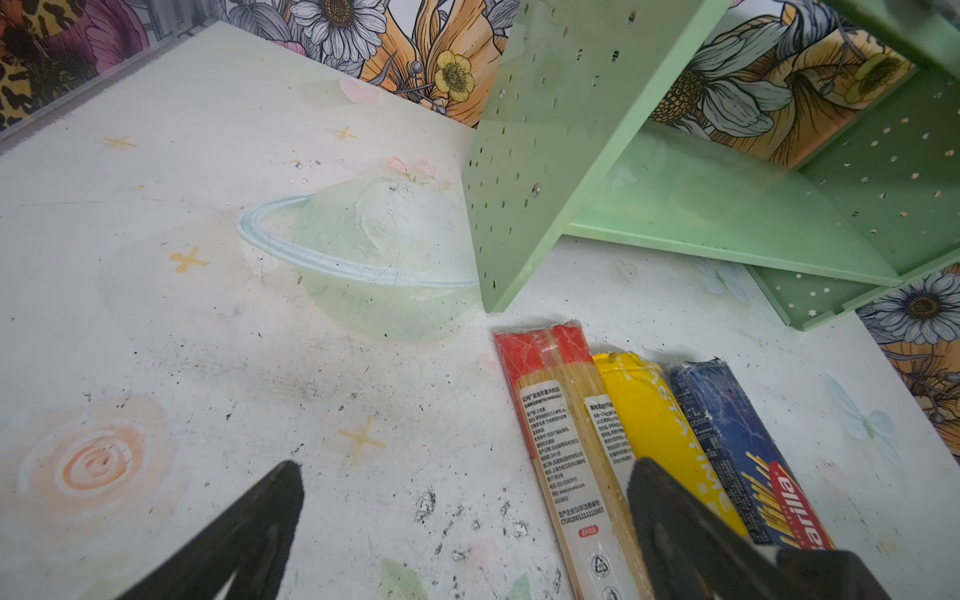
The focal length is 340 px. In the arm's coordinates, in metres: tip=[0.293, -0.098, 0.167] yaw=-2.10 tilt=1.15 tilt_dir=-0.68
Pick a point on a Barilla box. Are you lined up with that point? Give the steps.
Barilla box: pixel (745, 457)
Going straight down, the gripper lands at: (381, 531)
Offset right in the picture ≈ 0.298 m
Offset up in the picture ≈ 0.053 m
Picture right, in the arm's axes = (cos(yaw), sin(yaw)) = (cos(-2.10), sin(-2.10)) = (-0.505, -0.863)
Picture up, in the arm's axes = (-sin(yaw), cos(yaw)) = (0.863, -0.505)
Move = offset right · picture right + offset up · picture up = 0.298 · (-0.505, -0.863) + 0.053 · (0.863, -0.505) = (-0.105, -0.284) m
Goal = tip + move = (0.293, -0.098) + (-0.105, -0.284) = (0.188, -0.382) m
Length of the move = √((-0.105)² + (-0.284)²) = 0.303 m
Lined up (within 0.02 m)? 0.303 ≥ 0.02, so no
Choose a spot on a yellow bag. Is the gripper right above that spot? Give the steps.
Yellow bag: pixel (655, 423)
Going straight down, the gripper lands at: (381, 531)
Offset right in the picture ≈ 0.216 m
Offset up in the picture ≈ 0.074 m
Picture right, in the arm's axes = (cos(yaw), sin(yaw)) = (cos(-2.10), sin(-2.10)) = (-0.505, -0.863)
Picture up, in the arm's axes = (-sin(yaw), cos(yaw)) = (0.863, -0.505)
Move = offset right · picture right + offset up · picture up = 0.216 · (-0.505, -0.863) + 0.074 · (0.863, -0.505) = (-0.045, -0.224) m
Goal = tip + move = (0.293, -0.098) + (-0.045, -0.224) = (0.248, -0.322) m
Length of the move = √((-0.045)² + (-0.224)²) = 0.228 m
Lined up (within 0.02 m)? 0.228 ≥ 0.02, so no
